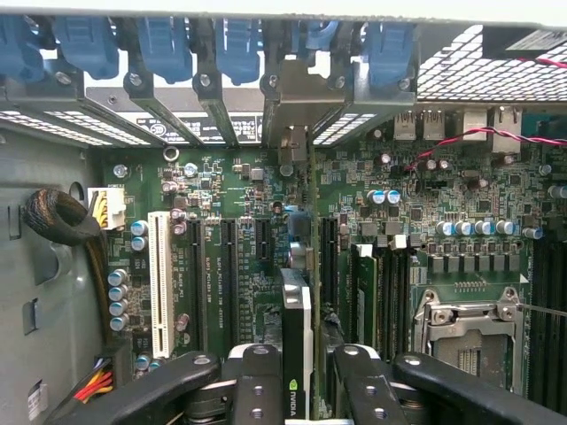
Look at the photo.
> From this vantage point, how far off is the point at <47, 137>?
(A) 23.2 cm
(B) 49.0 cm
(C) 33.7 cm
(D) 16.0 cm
(D)
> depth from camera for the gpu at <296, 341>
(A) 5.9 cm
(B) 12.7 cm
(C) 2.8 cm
(B)
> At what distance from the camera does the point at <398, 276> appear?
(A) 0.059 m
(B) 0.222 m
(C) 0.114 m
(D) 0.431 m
(B)
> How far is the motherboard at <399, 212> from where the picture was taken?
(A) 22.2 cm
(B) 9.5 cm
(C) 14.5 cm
(A)
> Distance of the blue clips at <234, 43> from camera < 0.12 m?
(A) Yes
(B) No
(A)
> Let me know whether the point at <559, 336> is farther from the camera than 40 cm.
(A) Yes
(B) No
(B)
